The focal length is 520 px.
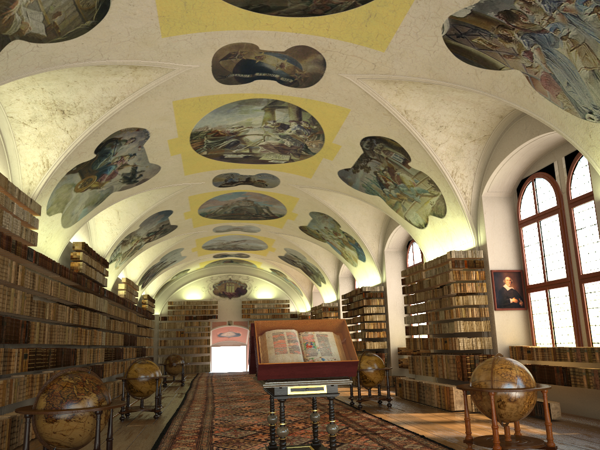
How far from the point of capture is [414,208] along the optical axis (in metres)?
15.6

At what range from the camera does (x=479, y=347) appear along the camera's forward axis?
1247 cm

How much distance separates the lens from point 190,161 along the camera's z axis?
15977mm

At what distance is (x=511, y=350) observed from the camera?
1240 centimetres

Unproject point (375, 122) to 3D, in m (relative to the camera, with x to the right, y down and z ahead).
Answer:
(1.87, -2.78, 12.83)

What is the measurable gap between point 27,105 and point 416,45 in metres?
7.86

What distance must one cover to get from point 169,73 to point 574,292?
9748 mm

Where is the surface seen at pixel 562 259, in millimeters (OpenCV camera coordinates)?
(5852, 545, 11570)

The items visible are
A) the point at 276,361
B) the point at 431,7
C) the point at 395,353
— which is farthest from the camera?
the point at 395,353

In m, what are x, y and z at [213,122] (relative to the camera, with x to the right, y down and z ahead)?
(-2.26, -2.95, 13.61)

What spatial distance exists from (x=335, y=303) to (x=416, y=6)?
20.8m

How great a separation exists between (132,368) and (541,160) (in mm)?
11072

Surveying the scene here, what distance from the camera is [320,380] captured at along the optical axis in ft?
21.2

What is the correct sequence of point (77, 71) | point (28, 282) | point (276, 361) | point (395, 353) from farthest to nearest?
point (395, 353) → point (28, 282) → point (77, 71) → point (276, 361)

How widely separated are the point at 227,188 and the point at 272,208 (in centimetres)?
323

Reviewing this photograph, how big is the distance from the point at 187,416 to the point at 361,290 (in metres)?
9.93

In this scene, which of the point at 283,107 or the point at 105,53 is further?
the point at 283,107

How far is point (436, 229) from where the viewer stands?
15242mm

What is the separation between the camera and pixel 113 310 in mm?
20033

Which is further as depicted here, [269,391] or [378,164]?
[378,164]

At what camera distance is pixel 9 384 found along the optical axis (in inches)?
387

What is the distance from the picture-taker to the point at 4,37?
7.54m

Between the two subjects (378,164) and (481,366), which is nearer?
(481,366)
